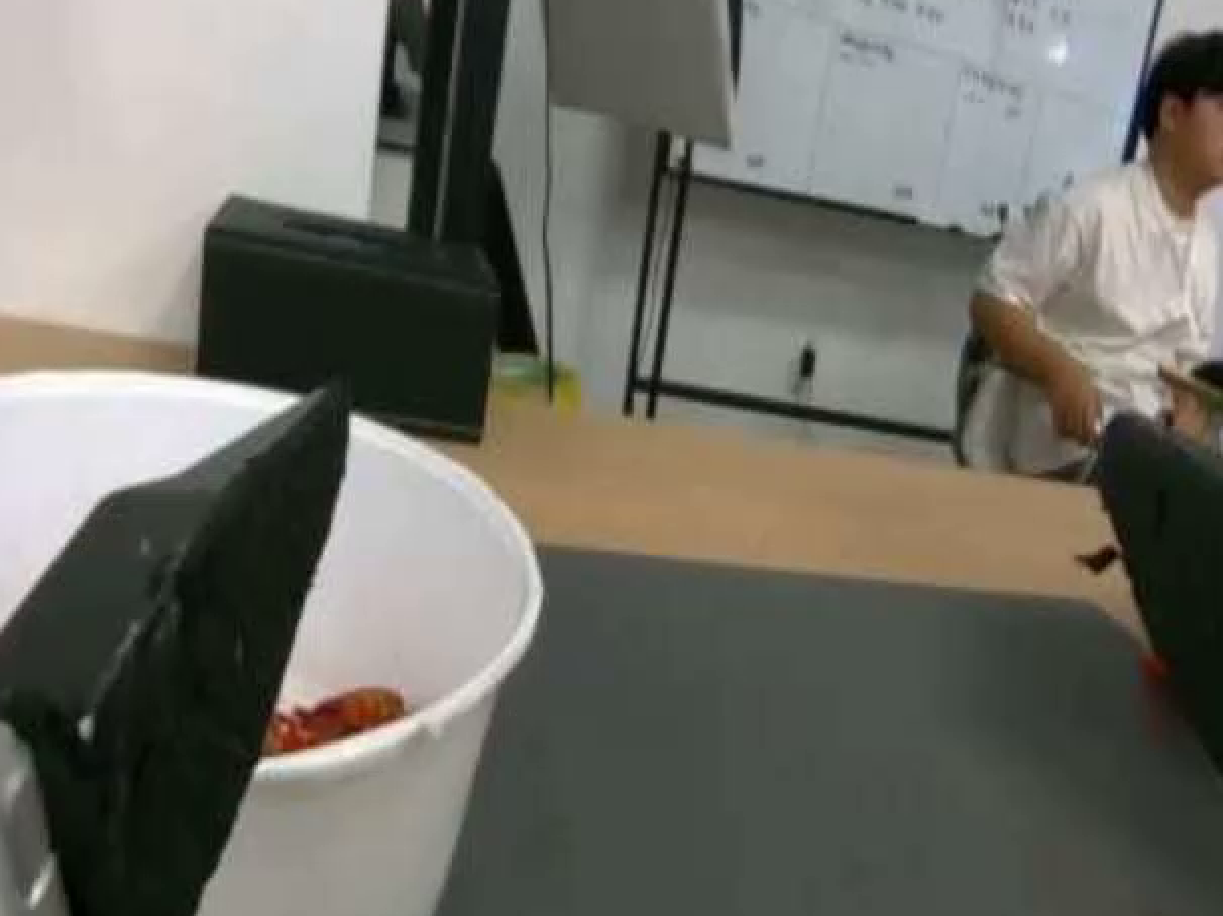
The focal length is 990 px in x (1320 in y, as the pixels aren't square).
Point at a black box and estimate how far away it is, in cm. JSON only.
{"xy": [313, 297], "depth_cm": 68.1}
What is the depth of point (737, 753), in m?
0.47
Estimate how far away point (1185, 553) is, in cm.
10.6
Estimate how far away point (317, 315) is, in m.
0.69
